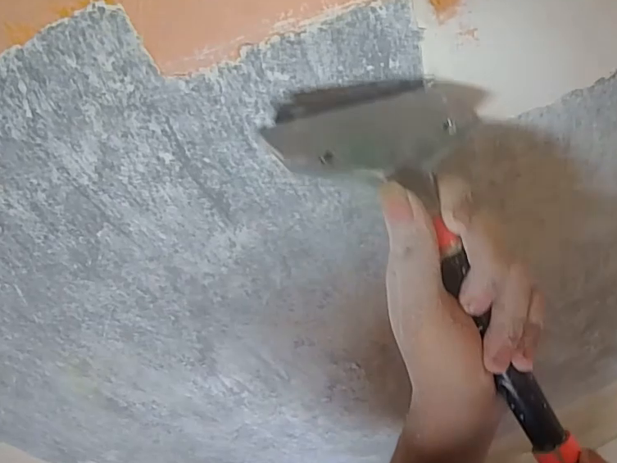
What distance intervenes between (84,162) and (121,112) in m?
0.038

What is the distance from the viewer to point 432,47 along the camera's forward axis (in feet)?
0.759

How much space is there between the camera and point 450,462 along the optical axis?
0.861ft

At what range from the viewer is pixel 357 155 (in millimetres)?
227

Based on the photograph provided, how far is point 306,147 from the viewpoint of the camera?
0.225m

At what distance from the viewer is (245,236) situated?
1.001 ft

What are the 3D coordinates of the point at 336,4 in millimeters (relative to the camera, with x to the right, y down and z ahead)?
(8, -99, 207)

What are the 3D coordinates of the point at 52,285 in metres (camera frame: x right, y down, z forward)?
(-0.173, 0.039, 0.302)

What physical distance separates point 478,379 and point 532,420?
4.4 cm

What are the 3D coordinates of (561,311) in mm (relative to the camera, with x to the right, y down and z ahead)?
(264, 92, 488)

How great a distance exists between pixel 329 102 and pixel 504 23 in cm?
9.8

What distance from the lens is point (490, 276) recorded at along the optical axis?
0.698 ft

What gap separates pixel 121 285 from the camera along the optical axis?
315mm

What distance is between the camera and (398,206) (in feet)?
0.725

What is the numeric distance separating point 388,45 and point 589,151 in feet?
0.589

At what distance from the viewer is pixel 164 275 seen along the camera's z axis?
31.6cm

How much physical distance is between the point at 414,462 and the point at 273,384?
0.698ft

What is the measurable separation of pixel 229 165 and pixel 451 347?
0.142m
